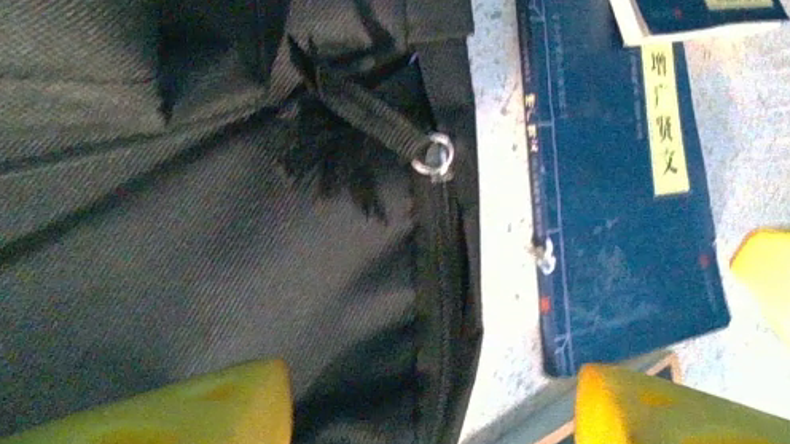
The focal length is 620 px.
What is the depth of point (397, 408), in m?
0.169
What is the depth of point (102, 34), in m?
0.108
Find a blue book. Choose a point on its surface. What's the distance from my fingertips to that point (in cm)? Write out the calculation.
Where the fingertips would meet: at (432, 395), depth ≈ 9.3 cm
Blue book: at (615, 186), depth ≈ 31.2 cm
Ahead = object depth − fingertip depth = 31.2 − 9.3 = 21.9 cm
Right of the fingertips ≈ 9.5 cm
Down from the fingertips ≈ -2.5 cm
Straight-line distance = √(ahead² + right² + down²) = √(21.9² + 9.5² + (-2.5)²) = 24.0 cm
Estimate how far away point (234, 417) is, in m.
0.072
